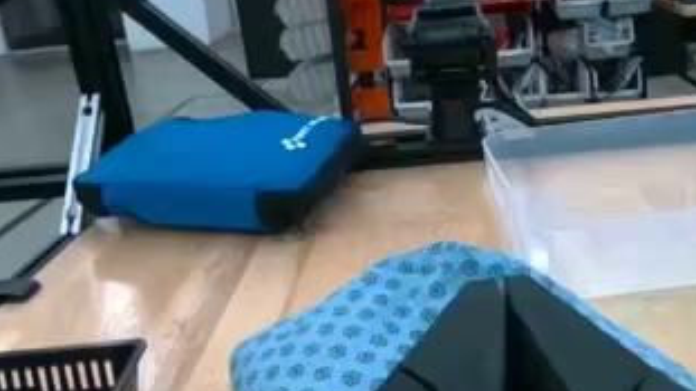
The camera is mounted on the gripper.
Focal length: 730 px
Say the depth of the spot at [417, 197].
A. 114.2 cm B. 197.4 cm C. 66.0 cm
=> C.
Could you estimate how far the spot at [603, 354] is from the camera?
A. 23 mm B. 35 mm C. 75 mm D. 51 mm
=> C.
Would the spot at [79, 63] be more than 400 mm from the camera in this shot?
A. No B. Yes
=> B.
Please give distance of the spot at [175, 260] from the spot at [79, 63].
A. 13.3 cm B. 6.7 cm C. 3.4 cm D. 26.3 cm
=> D.
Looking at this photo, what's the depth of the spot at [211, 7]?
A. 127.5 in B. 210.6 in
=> B.
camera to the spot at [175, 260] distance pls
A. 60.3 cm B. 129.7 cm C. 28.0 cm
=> A.
